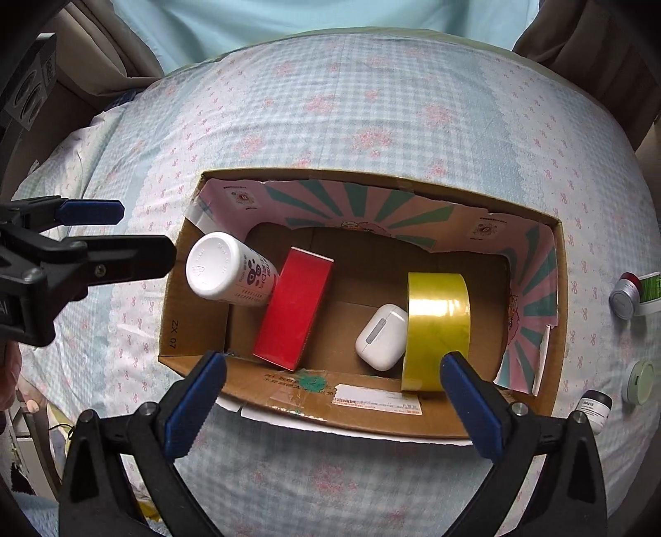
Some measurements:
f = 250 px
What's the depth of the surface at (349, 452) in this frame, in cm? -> ~22.0 centimeters
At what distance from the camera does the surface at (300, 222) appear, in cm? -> ~25.0 centimeters
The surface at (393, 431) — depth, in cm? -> ~13.4 centimeters
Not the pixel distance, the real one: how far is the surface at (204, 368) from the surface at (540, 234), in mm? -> ~249 millimeters
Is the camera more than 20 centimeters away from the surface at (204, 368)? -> no
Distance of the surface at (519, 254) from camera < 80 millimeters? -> no
